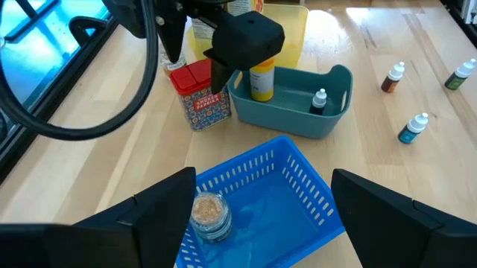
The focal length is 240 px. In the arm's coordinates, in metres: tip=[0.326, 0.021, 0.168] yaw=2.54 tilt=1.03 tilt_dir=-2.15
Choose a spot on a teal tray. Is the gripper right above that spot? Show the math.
Teal tray: at (280, 115)
Going straight down, the gripper lands at: (258, 261)
Error right in the image ≈ 0.034 m
Error up in the image ≈ 0.158 m
Image right, in the arm's axes = (cos(yaw), sin(yaw)) = (cos(2.54), sin(2.54)) = (-0.824, 0.566)
Image up, in the arm's axes = (-sin(yaw), cos(yaw)) = (-0.566, -0.824)
Move = error right * image right + error up * image up = 0.034 * (-0.824, 0.566) + 0.158 * (-0.566, -0.824) = (-0.117, -0.111) m
Goal = tip + move = (0.326, 0.021) + (-0.117, -0.111) = (0.209, -0.090) m
Length of the move = sqrt((-0.117)^2 + (-0.111)^2) = 0.161 m
Lined up (within 0.02 m)? 0.161 >= 0.02, so no
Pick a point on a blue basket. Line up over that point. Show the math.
Blue basket: at (269, 182)
Going straight down, the gripper lands at: (258, 261)
Error right in the image ≈ 0.017 m
Error up in the image ≈ 0.087 m
Image right, in the arm's axes = (cos(yaw), sin(yaw)) = (cos(2.54), sin(2.54)) = (-0.824, 0.566)
Image up, in the arm's axes = (-sin(yaw), cos(yaw)) = (-0.566, -0.824)
Move = error right * image right + error up * image up = 0.017 * (-0.824, 0.566) + 0.087 * (-0.566, -0.824) = (-0.063, -0.062) m
Goal = tip + move = (0.326, 0.021) + (-0.063, -0.062) = (0.263, -0.041) m
Length of the move = sqrt((-0.063)^2 + (-0.062)^2) = 0.088 m
Lined up before the move (within 0.02 m)? 0.088 >= 0.02, so no
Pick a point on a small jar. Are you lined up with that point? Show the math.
Small jar: at (211, 216)
Going straight down, the gripper lands at: (258, 261)
Error right in the image ≈ -0.043 m
Error up in the image ≈ 0.027 m
Image right, in the arm's axes = (cos(yaw), sin(yaw)) = (cos(2.54), sin(2.54)) = (-0.824, 0.566)
Image up, in the arm's axes = (-sin(yaw), cos(yaw)) = (-0.566, -0.824)
Move = error right * image right + error up * image up = -0.043 * (-0.824, 0.566) + 0.027 * (-0.566, -0.824) = (0.020, -0.047) m
Goal = tip + move = (0.326, 0.021) + (0.020, -0.047) = (0.346, -0.026) m
Length of the move = sqrt(0.020^2 + (-0.047)^2) = 0.051 m
Lined up (within 0.02 m)? 0.051 >= 0.02, so no
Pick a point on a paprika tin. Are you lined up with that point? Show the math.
Paprika tin: at (206, 106)
Going straight down, the gripper lands at: (258, 261)
Error right in the image ≈ -0.064 m
Error up in the image ≈ 0.179 m
Image right, in the arm's axes = (cos(yaw), sin(yaw)) = (cos(2.54), sin(2.54)) = (-0.824, 0.566)
Image up, in the arm's axes = (-sin(yaw), cos(yaw)) = (-0.566, -0.824)
Move = error right * image right + error up * image up = -0.064 * (-0.824, 0.566) + 0.179 * (-0.566, -0.824) = (-0.049, -0.184) m
Goal = tip + move = (0.326, 0.021) + (-0.049, -0.184) = (0.277, -0.163) m
Length of the move = sqrt((-0.049)^2 + (-0.184)^2) = 0.190 m
Lined up (within 0.02 m)? 0.190 >= 0.02, so no
